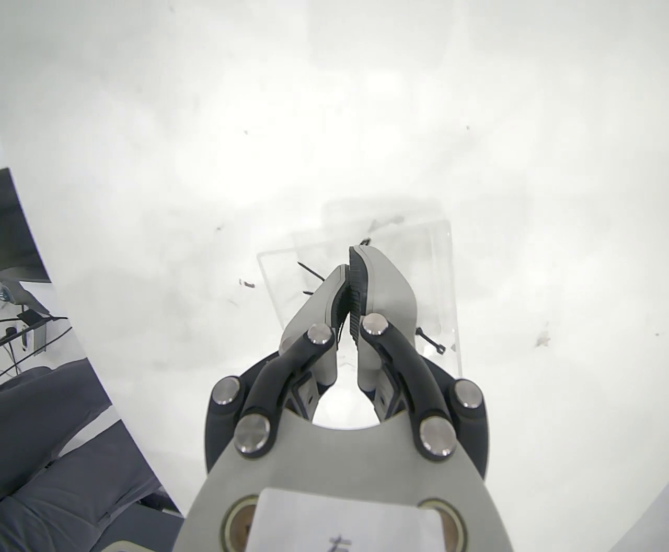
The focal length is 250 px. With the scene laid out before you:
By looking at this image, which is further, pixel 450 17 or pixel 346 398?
pixel 346 398

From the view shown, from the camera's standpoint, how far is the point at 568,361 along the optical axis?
16.0 centimetres

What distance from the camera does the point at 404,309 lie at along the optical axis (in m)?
0.097

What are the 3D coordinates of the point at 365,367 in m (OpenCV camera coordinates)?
(0.008, 0.037, 0.087)

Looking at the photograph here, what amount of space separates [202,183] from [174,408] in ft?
0.762

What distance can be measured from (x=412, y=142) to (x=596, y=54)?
0.094 meters

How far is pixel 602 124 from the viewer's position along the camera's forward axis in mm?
114

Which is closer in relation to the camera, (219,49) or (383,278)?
(383,278)

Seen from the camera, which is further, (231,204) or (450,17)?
(231,204)

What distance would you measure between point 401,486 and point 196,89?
0.637 feet

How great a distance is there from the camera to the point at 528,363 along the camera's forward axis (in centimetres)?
16.4

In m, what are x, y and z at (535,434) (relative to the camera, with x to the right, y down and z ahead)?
(0.151, 0.135, 0.185)

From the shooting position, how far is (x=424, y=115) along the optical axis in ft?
0.410

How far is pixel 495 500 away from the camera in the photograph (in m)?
0.220

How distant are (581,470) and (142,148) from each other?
424 mm

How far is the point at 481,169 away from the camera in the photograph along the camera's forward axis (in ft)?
0.425

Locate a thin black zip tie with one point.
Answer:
(437, 346)

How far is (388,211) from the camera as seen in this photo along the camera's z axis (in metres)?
0.143

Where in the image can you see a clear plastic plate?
[440, 283]
